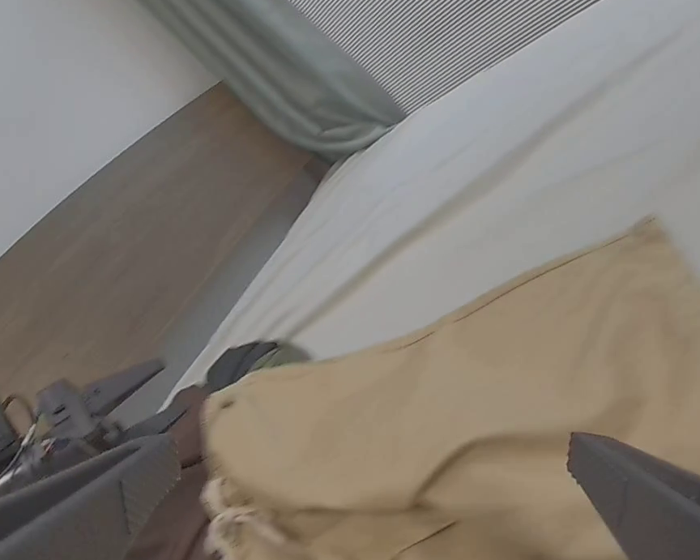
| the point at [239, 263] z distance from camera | 113.1 cm. |
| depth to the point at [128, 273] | 95.0 cm. |
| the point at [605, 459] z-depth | 8.1 cm. |
